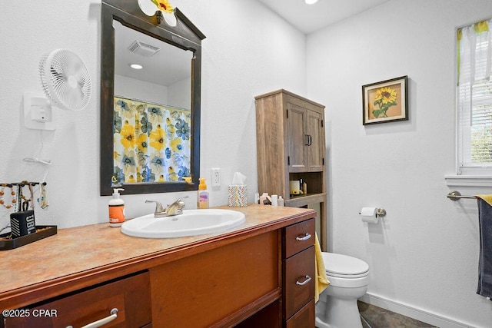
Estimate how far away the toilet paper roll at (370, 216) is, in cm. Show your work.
Opposite edges: (360, 216), (377, 216)
True size ≈ 14.9 cm
Size in the image = 377 - 360 = 17 px
Focal length ≈ 250 px
Depth = focal length * true size / size in the image = 250 * 14.9 / 17 = 219.1 cm
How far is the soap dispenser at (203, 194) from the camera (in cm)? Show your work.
Opposite edges: (203, 177), (203, 208)
True size ≈ 19.2 cm
Size in the image = 208 - 177 = 31 px
Depth = focal length * true size / size in the image = 250 * 19.2 / 31 = 154.8 cm
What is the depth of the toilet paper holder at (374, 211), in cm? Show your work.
Opposite edges: (360, 210), (386, 213)
True size ≈ 22.2 cm
Size in the image = sqrt((386 - 360)^2 + (213 - 210)^2) = 26 px
Depth = focal length * true size / size in the image = 250 * 22.2 / 26 = 213.5 cm
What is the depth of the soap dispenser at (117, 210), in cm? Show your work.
Opposite edges: (115, 188), (117, 226)
True size ≈ 16.9 cm
Size in the image = sqrt((117 - 115)^2 + (226 - 188)^2) = 38 px
Depth = focal length * true size / size in the image = 250 * 16.9 / 38 = 111.2 cm
